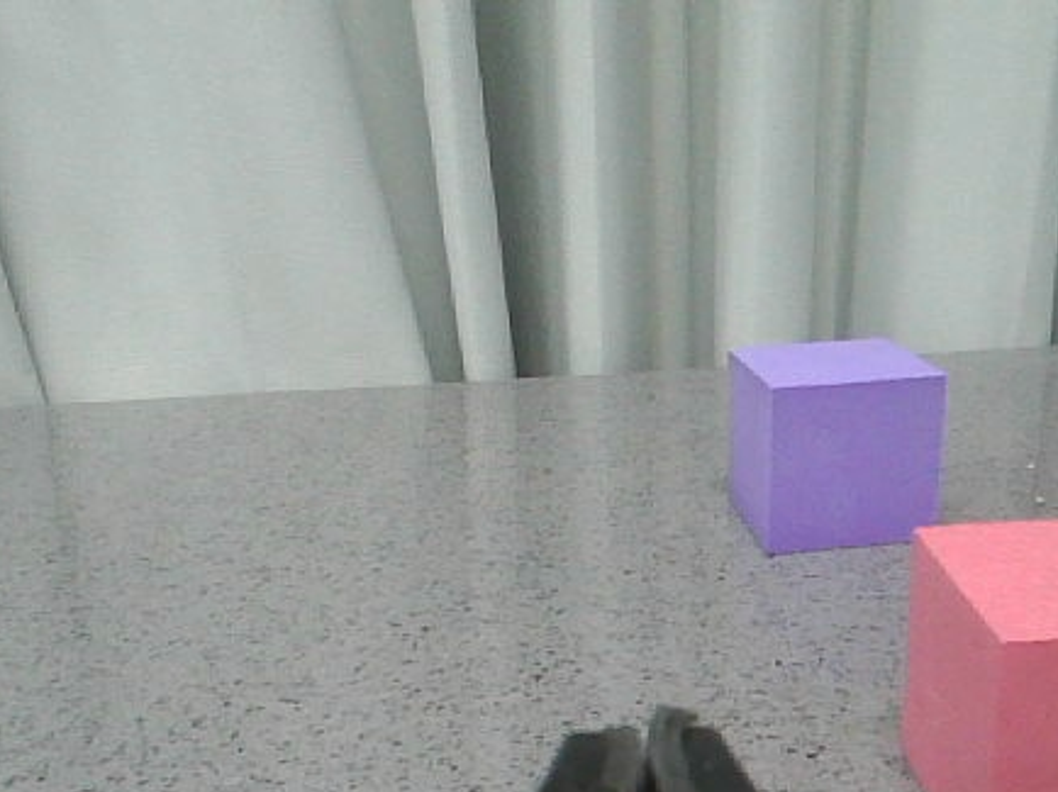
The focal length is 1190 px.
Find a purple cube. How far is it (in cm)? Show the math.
Location: (839, 420)
Edges: (732, 445), (942, 445)
Apparent span = 942 − 732 = 210 px
Real span ≈ 7.6 cm
Distance from the camera = focal length × real span ÷ apparent span = 1190 × 7.6 ÷ 210 = 43.1 cm
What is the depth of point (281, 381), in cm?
63.8
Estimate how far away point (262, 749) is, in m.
0.304
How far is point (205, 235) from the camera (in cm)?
60.8
